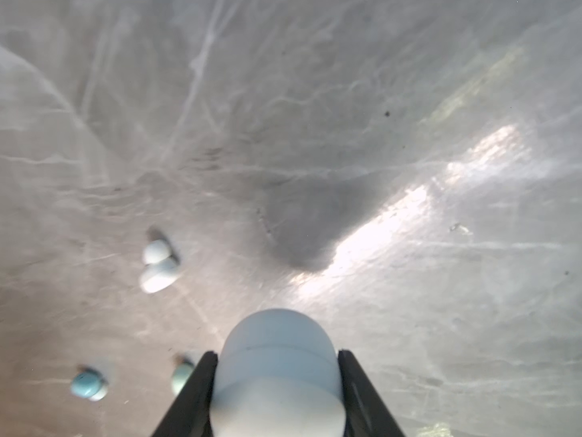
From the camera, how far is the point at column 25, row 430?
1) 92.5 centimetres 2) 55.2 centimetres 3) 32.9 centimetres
3
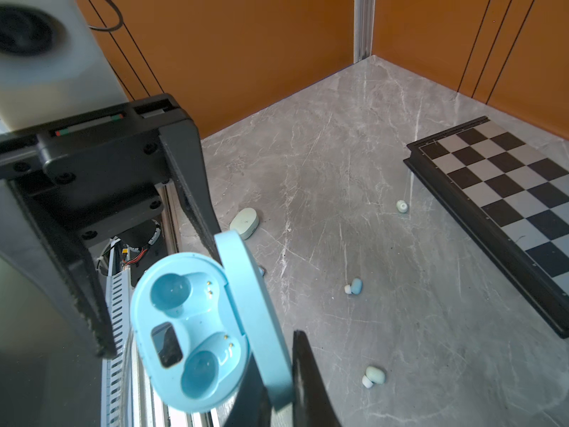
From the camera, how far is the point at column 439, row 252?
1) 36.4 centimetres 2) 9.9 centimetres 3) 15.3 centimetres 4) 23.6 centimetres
1
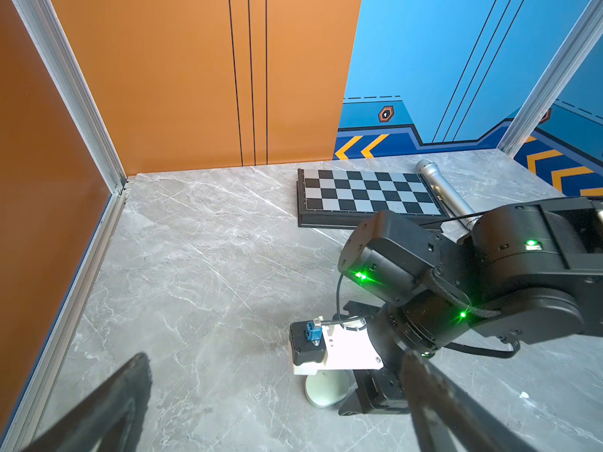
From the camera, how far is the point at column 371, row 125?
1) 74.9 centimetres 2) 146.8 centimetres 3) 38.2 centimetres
1
